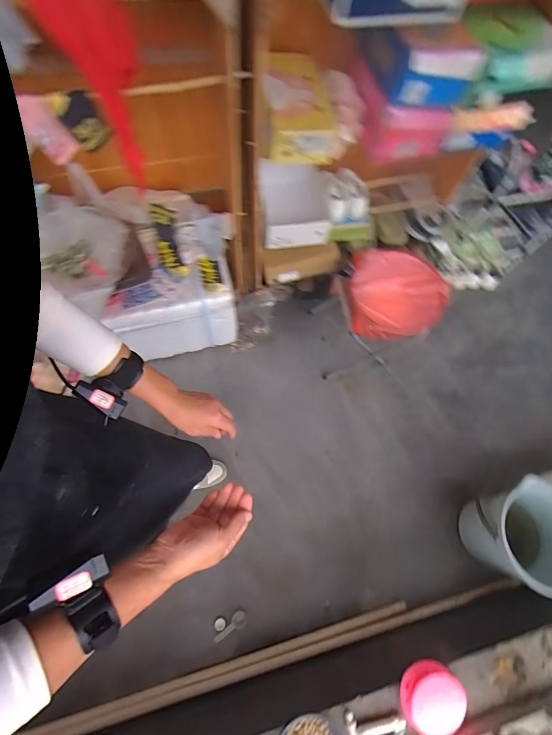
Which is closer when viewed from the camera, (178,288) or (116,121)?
(116,121)

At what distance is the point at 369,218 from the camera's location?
1161mm

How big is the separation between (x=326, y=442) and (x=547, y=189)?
111.4cm

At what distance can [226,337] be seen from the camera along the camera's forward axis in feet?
4.064

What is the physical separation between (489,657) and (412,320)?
3.004 ft

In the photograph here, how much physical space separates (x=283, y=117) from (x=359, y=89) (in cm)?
18.4

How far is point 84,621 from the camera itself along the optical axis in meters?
0.312

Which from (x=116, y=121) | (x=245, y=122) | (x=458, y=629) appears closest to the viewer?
(x=116, y=121)

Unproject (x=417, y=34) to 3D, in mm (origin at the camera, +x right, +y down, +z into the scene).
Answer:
(252, -595, 636)

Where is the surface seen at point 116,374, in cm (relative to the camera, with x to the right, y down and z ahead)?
(-21.8, 1.1, 46.1)

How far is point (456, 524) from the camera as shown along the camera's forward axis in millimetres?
1201

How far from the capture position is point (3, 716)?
10.12 inches

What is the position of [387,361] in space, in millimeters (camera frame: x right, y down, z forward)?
(452, -21, 1401)

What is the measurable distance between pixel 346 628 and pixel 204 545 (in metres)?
0.965

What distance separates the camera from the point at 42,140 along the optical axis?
0.734m

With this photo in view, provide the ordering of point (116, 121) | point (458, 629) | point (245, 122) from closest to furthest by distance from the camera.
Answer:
point (116, 121) < point (245, 122) < point (458, 629)

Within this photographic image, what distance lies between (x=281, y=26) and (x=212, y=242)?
58.8 centimetres

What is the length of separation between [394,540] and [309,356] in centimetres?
73.2

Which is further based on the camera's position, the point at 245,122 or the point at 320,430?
the point at 320,430

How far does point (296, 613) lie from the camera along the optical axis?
3.524 feet

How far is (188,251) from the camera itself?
1060mm

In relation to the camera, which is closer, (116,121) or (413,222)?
(116,121)

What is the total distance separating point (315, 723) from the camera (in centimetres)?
77.1
